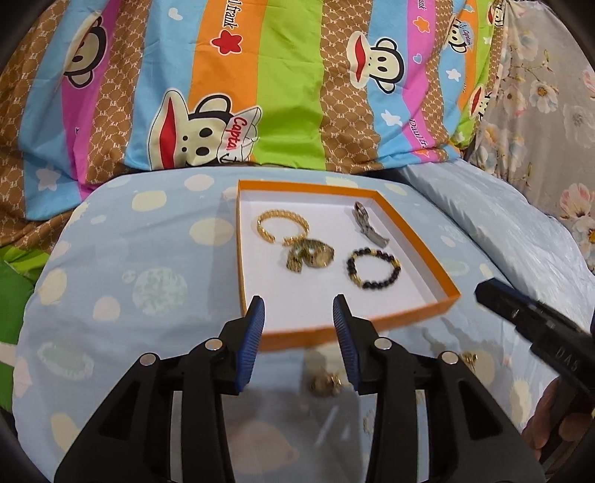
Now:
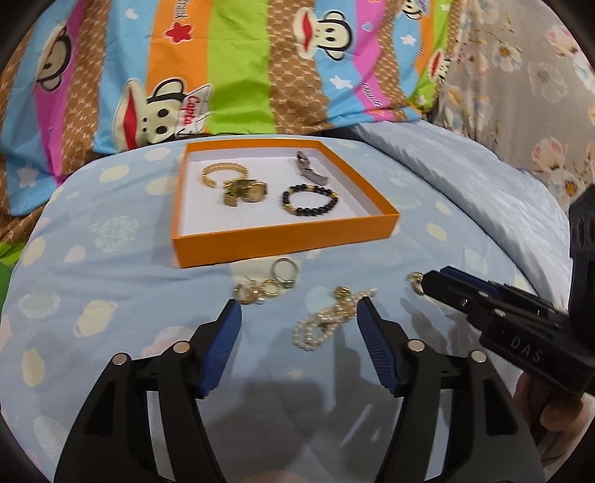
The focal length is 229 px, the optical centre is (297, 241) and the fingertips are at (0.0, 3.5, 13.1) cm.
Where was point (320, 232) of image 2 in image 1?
[395, 320]
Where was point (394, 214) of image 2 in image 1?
[455, 296]
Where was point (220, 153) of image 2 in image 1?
[275, 196]
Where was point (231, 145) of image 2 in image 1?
[287, 187]
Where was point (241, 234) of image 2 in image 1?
[325, 329]
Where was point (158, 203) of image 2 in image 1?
[208, 258]
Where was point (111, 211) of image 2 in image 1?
[149, 257]
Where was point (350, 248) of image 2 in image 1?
[413, 329]
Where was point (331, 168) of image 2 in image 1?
[390, 227]
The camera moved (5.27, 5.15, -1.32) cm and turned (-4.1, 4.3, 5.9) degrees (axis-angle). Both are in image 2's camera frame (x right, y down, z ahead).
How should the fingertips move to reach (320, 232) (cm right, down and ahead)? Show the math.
In image 1: (395, 320)
Lens distortion: too large to triangulate
Depth by eye ≈ 18.7 cm
Right of the camera = (x - centre x) · depth / focal length = (320 - 297) · 18.7 / 229 = 1.9 cm
Down from the camera = (y - centre y) · depth / focal length = (232 - 241) · 18.7 / 229 = -0.7 cm
Offset = (right, down, depth) - fingertips = (1.9, -0.7, 18.7) - (0.0, 3.5, 13.1) = (1.9, -4.2, 5.6) cm
Between the fingers? no
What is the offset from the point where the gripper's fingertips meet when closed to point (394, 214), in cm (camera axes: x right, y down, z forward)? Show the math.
In image 1: (455, 296)
Lens distortion: too large to triangulate
Depth by eye ≈ 20.9 cm
Right of the camera ≈ 9.5 cm
Down from the camera ≈ -2.6 cm
Offset = (right, down, depth) - fingertips = (9.5, -2.6, 20.9) - (0.0, 3.5, 13.1) = (9.5, -6.1, 7.8) cm
Between the fingers? no
